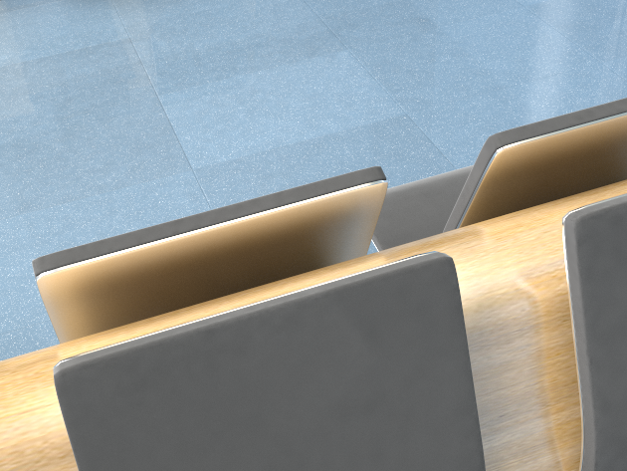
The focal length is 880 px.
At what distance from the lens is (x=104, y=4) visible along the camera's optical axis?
371 cm

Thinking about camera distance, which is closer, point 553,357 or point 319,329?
point 319,329

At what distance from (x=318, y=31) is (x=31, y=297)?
1.64 meters

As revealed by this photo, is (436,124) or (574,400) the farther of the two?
(436,124)

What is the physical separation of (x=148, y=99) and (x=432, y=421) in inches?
87.3

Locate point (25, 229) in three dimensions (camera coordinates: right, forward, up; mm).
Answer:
(-856, 2568, 17)

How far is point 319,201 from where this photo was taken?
1.19 meters

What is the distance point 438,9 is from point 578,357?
253cm

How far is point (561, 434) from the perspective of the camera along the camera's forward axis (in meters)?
1.30

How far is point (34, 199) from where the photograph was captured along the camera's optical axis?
2676 millimetres

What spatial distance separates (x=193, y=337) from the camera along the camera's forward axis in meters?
1.00

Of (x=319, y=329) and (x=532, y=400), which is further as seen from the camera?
(x=532, y=400)

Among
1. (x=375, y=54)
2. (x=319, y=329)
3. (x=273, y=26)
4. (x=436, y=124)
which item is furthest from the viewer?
(x=273, y=26)

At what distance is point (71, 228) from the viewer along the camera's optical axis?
2.56 meters

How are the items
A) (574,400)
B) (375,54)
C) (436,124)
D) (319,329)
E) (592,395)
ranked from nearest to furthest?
(319,329) < (592,395) < (574,400) < (436,124) < (375,54)

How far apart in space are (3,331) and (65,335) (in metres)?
1.09

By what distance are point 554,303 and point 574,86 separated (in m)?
1.96

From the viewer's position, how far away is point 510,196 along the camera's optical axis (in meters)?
1.41

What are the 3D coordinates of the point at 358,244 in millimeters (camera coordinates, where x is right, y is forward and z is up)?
(68, 1362, -13)

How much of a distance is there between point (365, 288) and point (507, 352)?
28cm

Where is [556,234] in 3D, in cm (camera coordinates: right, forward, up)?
(34, 126, 0)

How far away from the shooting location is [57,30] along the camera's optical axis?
355cm

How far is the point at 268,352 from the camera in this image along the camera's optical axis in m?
1.03
